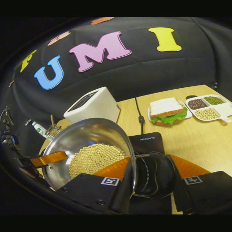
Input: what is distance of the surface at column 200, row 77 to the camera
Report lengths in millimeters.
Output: 418 millimeters
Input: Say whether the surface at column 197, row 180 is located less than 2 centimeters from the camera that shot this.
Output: No
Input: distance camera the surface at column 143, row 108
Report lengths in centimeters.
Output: 35.8 centimeters
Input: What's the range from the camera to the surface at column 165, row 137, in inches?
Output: 8.2 inches
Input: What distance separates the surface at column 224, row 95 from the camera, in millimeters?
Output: 353 millimeters
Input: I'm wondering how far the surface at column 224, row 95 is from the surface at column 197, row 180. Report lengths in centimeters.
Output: 83.6 centimeters
